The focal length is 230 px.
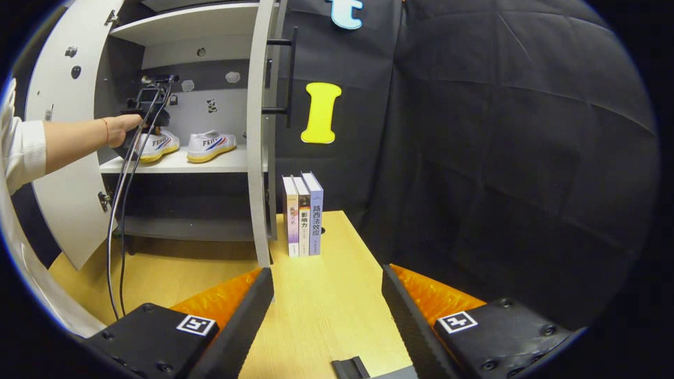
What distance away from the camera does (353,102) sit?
3.118 feet

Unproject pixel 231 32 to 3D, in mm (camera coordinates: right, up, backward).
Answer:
(-328, 554, -480)

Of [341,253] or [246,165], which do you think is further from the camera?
[341,253]

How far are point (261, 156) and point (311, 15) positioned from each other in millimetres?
958

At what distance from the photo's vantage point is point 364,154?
1.093 m

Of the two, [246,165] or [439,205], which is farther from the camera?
[439,205]

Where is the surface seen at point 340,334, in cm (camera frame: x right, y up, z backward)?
(1.3, -36.1, -39.4)

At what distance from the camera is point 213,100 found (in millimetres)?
605

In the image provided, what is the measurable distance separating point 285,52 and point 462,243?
3.582ft

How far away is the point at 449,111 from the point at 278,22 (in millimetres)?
680

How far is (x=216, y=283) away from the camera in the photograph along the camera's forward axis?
0.480 metres

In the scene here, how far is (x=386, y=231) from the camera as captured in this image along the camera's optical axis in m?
1.137

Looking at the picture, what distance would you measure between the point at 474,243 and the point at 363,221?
68.8 centimetres

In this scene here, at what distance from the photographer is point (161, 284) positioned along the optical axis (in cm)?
40.8

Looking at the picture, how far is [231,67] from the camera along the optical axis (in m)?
0.573

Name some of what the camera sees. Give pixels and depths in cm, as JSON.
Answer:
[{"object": "desk", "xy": [324, 304], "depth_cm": 47.8}]

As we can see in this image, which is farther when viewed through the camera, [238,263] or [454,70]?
[454,70]

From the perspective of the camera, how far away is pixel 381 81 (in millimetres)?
957
